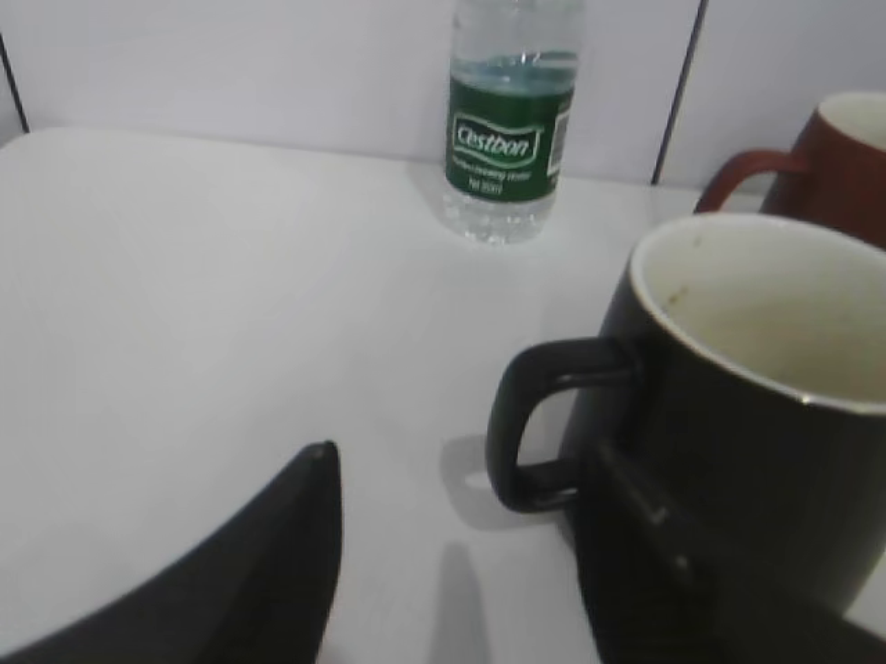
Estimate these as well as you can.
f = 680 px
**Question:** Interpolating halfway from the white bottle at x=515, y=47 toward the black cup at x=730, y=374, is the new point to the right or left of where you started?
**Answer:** right

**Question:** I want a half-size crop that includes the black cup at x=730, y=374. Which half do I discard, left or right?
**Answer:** left

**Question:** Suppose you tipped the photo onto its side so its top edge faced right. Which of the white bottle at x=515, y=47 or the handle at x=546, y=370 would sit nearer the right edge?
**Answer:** the white bottle

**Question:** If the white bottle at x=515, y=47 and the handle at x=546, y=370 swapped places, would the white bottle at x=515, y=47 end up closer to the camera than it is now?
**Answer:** yes

